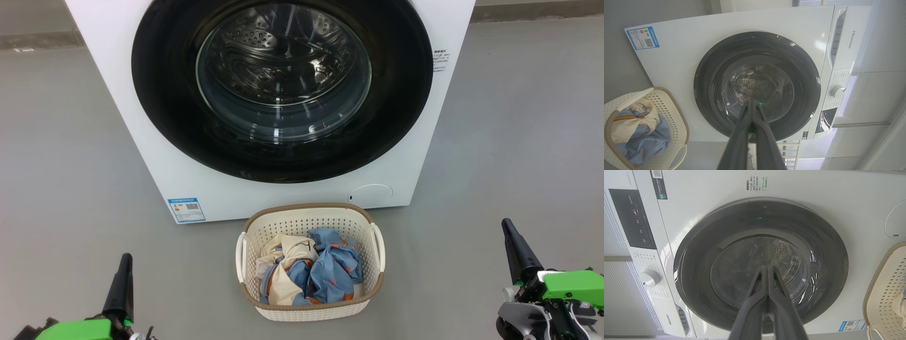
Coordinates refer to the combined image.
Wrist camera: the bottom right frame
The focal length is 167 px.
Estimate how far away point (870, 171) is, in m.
0.372
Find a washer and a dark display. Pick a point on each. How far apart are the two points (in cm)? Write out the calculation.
Washer: at (818, 189), depth ≈ 37.5 cm
Dark display: at (633, 218), depth ≈ 38.5 cm
Gap across the image ≈ 43.4 cm
Depth gap = 38.5 - 37.5 = 1.0 cm
Straight-line distance = √(gap across the image² + depth gap²) = √(43.4² + 1.0²) = 43.4 cm
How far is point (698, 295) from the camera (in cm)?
47.0
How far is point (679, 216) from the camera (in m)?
0.382
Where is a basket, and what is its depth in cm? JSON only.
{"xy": [882, 298], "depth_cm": 47.8}
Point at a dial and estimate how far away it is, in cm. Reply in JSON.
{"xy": [649, 277], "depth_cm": 45.4}
